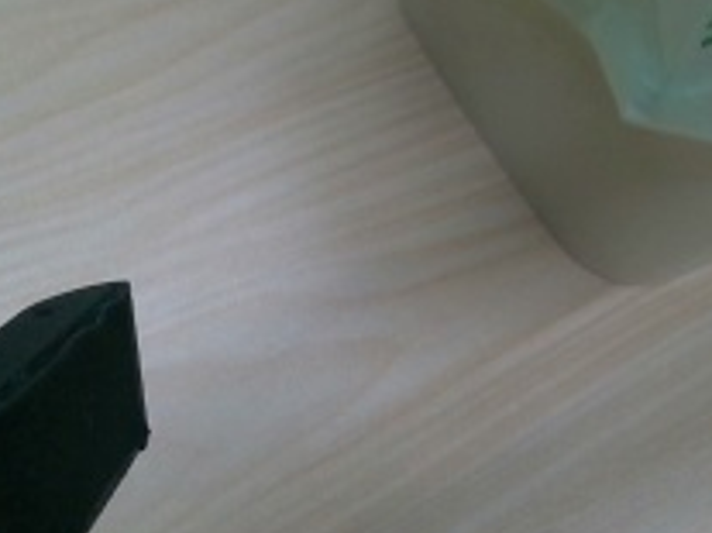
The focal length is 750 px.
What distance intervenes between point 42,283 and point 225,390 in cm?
5.5

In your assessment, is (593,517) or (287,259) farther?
(287,259)

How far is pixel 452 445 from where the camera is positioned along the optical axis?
18.7 centimetres

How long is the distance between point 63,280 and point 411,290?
9.1 cm

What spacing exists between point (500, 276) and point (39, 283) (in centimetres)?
12.3

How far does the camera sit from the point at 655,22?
0.387 feet

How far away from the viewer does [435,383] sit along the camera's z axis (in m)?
0.195

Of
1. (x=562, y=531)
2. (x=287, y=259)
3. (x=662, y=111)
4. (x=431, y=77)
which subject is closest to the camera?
(x=662, y=111)

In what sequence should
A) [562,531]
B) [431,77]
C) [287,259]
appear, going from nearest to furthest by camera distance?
[562,531] → [287,259] → [431,77]

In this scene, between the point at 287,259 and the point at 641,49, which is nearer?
the point at 641,49

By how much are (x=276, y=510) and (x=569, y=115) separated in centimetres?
12.0

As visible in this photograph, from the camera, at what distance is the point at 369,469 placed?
183mm

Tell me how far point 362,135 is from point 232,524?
11.8cm

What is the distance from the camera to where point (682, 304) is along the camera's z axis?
8.40 inches

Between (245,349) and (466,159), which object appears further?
(466,159)

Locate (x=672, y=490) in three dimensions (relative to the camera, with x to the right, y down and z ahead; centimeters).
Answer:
(8.2, 5.8, 18.7)

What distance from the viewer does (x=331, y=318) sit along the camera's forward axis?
200 mm

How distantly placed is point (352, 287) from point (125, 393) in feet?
0.394

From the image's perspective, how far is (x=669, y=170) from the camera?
168 mm

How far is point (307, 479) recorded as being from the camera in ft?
0.591

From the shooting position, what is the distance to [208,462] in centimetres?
18.0

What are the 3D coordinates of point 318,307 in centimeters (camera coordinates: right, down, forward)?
(-1.0, 1.1, 20.1)

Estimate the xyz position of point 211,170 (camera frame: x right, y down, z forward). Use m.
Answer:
(-0.041, -0.028, 0.218)
